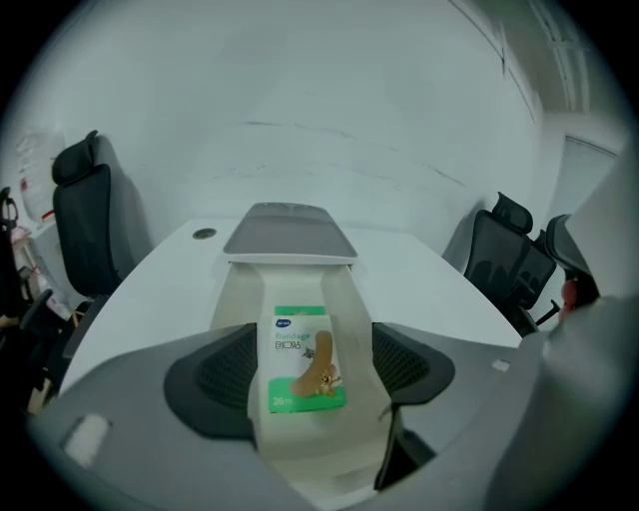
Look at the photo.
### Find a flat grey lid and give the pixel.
x=290, y=232

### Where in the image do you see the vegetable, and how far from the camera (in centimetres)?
I don't see any vegetable in this image.

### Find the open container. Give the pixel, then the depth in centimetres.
x=235, y=300, 17.9 cm

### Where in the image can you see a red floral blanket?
I can't answer that: there isn't a red floral blanket in the photo.

